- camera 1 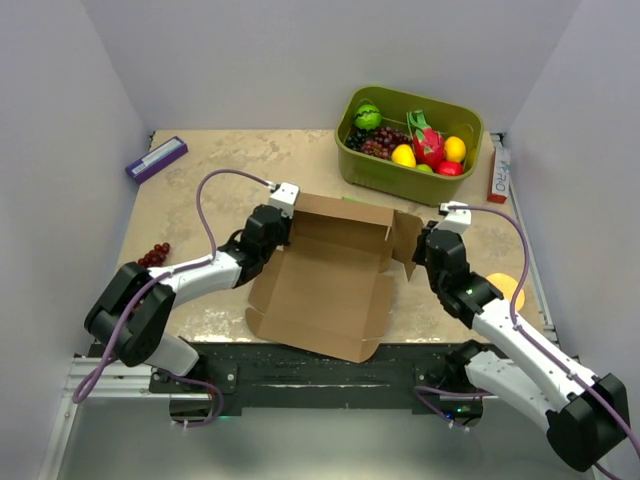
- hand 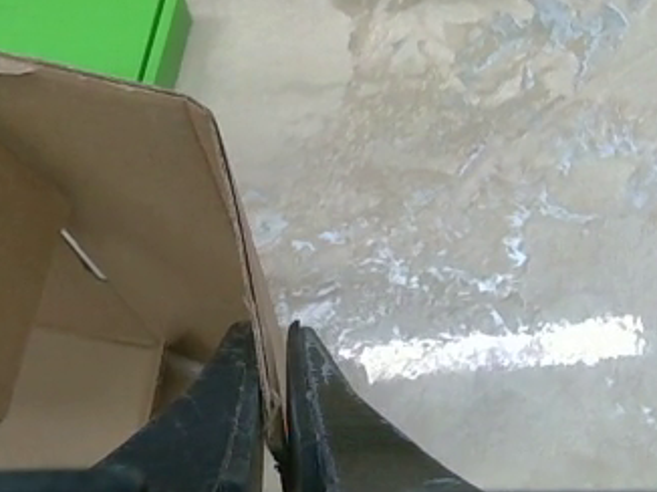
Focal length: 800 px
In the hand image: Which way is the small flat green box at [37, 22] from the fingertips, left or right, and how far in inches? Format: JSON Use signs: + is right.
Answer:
{"right_in": -4.0}
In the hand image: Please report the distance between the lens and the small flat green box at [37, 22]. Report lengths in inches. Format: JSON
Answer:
{"estimate_in": 12.9}
